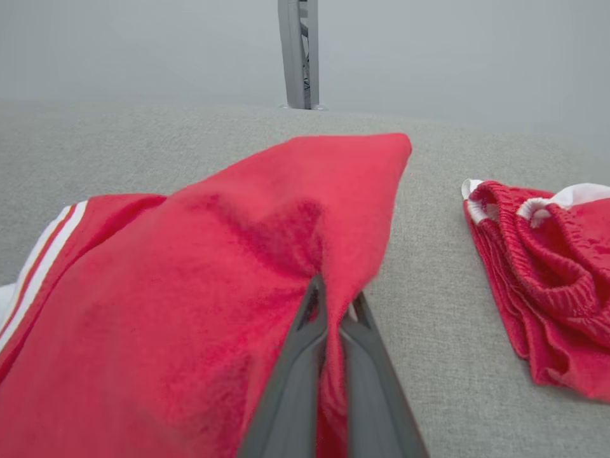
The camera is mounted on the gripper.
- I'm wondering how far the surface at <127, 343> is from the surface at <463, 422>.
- It comes to 6.0 inches.
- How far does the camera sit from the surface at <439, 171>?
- Approximately 10.9 inches.
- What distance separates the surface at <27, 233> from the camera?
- Around 9.2 inches.
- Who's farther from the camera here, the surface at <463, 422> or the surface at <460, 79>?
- The surface at <460, 79> is further.
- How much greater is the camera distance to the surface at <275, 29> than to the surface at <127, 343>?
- The surface at <275, 29> is 18.5 inches farther back.
